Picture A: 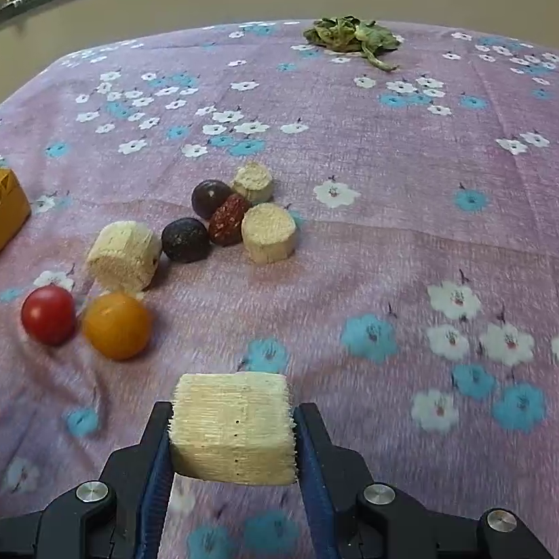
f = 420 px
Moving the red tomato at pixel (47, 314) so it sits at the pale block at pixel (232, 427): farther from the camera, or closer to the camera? Closer
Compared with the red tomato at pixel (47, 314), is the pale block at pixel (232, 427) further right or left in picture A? Right
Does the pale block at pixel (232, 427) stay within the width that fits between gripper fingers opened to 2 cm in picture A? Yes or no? No
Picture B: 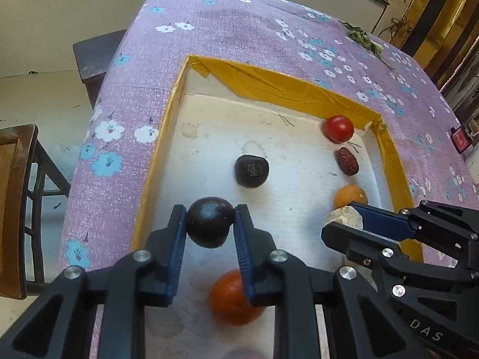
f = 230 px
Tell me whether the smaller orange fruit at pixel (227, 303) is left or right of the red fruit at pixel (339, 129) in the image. Left
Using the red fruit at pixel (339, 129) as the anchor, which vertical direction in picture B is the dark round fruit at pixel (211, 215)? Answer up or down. Down
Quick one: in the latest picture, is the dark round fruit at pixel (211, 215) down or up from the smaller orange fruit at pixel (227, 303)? Up
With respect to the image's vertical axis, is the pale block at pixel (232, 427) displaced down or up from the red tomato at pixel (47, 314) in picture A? Down
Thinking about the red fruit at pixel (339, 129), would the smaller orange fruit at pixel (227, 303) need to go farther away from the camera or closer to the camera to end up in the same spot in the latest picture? Farther
